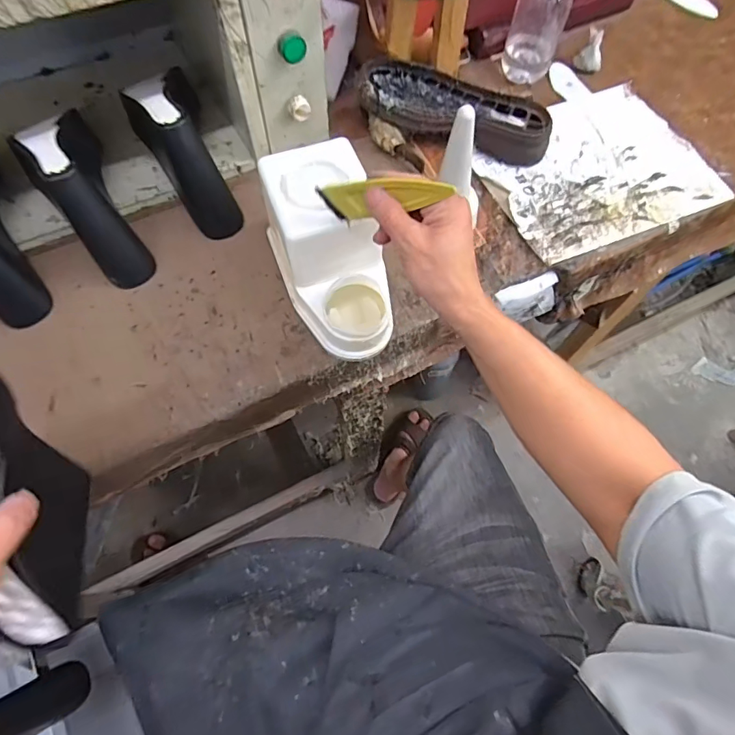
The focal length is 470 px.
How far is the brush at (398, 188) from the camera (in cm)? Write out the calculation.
Edge pixels: (326, 205), (453, 187)
Actual size across the view ≈ 10.5 cm
Size in the image = √((453 − 326)² + (205 − 187)²) = 128 px
Distance = focal length × actual size / size in the image = 470 × 10.5 / 128 = 38.6 cm
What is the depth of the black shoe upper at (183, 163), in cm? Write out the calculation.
Edge pixels: (150, 78), (217, 239)
Actual size across the view ≈ 20.3 cm
Size in the image = √((217 − 150)² + (239 − 78)²) = 174 px
Distance = focal length × actual size / size in the image = 470 × 20.3 / 174 = 54.8 cm
